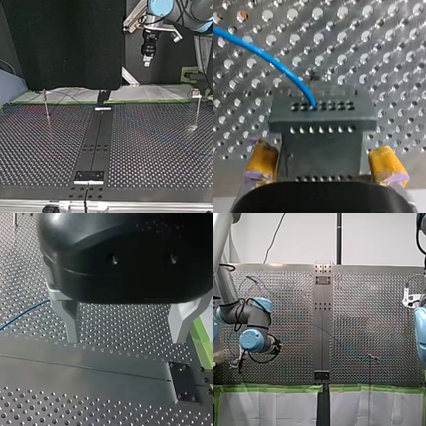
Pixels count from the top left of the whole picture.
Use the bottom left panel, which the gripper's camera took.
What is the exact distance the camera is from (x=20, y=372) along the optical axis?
487 millimetres

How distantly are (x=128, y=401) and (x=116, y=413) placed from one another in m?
0.037

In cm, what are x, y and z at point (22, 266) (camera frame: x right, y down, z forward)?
(-22.9, -14.4, 74.2)

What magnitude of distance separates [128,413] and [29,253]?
1.828 ft

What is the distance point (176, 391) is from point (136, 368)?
92 mm

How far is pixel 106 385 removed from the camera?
0.512 meters

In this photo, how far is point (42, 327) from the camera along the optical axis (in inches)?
23.02

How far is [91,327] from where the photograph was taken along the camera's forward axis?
62.3 centimetres

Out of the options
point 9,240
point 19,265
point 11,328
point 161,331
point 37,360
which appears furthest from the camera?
point 9,240

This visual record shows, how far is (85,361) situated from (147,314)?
0.251m

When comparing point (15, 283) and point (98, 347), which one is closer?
point (98, 347)

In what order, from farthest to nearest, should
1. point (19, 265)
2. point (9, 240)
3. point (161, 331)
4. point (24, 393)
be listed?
point (9, 240) → point (19, 265) → point (161, 331) → point (24, 393)

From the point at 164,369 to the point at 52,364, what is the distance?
0.783 feet

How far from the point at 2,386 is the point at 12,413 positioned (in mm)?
56

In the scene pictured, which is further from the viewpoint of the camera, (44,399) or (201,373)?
(201,373)

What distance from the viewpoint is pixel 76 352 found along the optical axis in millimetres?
556

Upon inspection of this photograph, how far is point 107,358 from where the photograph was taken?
22.26 inches

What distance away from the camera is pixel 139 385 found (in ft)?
1.744

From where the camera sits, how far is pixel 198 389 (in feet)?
1.832

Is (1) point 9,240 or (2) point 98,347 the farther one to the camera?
(1) point 9,240

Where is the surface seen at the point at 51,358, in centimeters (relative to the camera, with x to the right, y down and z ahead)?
(-10.7, 7.8, 52.8)

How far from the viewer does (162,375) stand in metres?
0.565

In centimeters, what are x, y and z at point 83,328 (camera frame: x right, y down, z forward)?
(-5.2, 2.1, 61.5)
